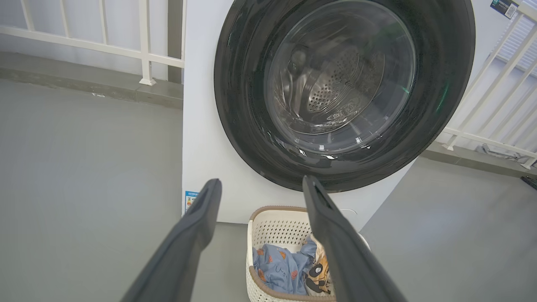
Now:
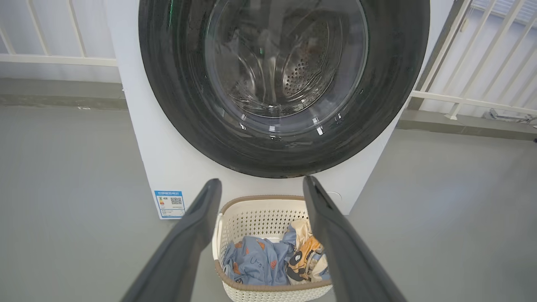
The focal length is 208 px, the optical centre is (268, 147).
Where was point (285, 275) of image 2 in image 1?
[304, 285]
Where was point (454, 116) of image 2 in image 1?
[451, 147]
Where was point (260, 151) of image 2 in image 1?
[298, 165]
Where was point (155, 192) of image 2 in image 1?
[186, 192]
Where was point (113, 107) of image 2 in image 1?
[129, 98]
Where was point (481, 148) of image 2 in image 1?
[473, 180]
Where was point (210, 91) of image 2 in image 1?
[263, 104]
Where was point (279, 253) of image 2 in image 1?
[299, 264]
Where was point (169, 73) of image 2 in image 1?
[234, 84]
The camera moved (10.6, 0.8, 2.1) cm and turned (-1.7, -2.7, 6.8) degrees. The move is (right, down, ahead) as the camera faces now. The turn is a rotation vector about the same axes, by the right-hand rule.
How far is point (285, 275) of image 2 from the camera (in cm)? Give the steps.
Same point in image 1: (304, 285)
Lens distortion: small
Without the rotation = (304, 285) rotated by (1.7, 2.7, -6.8) degrees = (329, 272)
Parallax in x = 329 - 285 = 44 px
Pixels from centre = 329 - 268 = 61 px
Depth = (focal length · move right - pixels from centre · move ahead) / parallax = (208 · 10.6 - 61 · 2.1) / 44 = (2204.8 - 128.1) / 44 = 2076.7 / 44 = 47.2 cm
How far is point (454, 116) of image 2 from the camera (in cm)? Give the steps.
Same point in image 1: (451, 147)
Lens distortion: too large to triangulate
Depth by eye ≈ 140.0 cm
